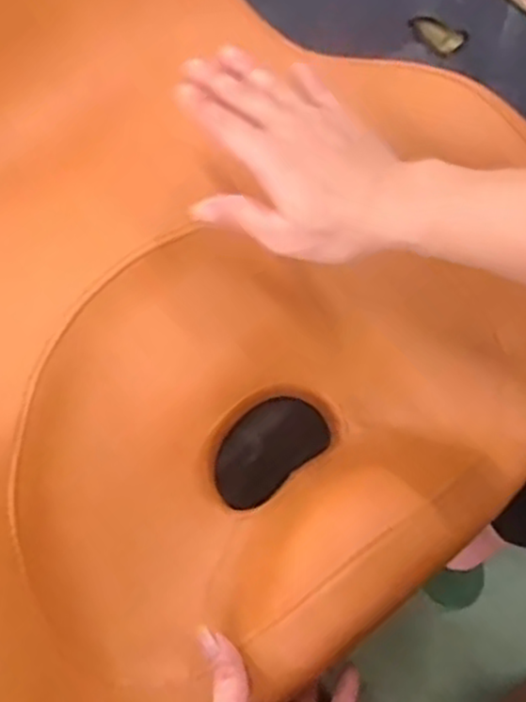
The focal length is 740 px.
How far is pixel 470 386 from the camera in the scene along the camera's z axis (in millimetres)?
576

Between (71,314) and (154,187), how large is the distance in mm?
116

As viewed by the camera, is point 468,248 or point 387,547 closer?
point 468,248

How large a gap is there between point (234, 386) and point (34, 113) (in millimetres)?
254

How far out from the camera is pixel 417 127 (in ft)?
1.700

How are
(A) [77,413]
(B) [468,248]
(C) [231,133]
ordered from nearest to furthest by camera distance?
(B) [468,248], (C) [231,133], (A) [77,413]

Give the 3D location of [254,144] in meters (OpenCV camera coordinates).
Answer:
(-0.006, -0.134, 0.476)

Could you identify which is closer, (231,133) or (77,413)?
(231,133)

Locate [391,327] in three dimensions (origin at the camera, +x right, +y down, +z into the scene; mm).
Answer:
(99, -19, 574)

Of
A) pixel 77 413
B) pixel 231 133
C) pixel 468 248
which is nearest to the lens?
pixel 468 248

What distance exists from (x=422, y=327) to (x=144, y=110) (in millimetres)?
269

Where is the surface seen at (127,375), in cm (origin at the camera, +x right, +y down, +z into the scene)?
(-10.1, 1.8, 55.2)

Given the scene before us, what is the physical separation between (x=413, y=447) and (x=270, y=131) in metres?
0.255

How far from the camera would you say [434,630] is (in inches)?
34.81

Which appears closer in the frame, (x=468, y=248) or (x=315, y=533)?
(x=468, y=248)

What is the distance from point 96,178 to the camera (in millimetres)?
556

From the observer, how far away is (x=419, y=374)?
576mm

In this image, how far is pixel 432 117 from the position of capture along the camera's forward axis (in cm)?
51.9

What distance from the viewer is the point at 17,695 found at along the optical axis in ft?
1.550

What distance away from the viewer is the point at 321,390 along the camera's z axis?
0.583 meters

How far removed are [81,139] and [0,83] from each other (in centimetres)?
6.9

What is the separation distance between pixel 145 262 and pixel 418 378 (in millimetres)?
227

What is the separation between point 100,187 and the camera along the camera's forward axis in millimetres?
558
